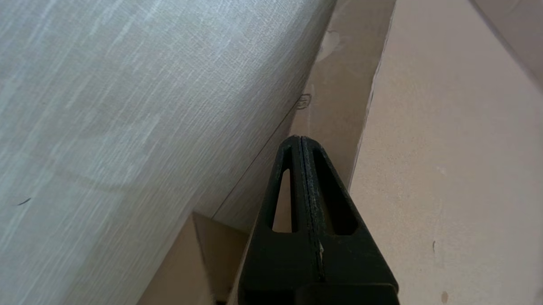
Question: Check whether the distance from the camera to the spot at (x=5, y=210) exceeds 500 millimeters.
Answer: No

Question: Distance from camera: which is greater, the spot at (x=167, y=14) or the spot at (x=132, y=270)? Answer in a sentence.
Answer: Comparing the spot at (x=132, y=270) and the spot at (x=167, y=14), the more distant object is the spot at (x=132, y=270).

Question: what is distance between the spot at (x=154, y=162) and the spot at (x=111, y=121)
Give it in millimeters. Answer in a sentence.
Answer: Between the spot at (x=154, y=162) and the spot at (x=111, y=121), the distance is 40 millimeters.

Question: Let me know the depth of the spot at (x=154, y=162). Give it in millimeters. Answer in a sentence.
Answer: Relative to the camera, the spot at (x=154, y=162) sits at a depth of 217 millimeters.

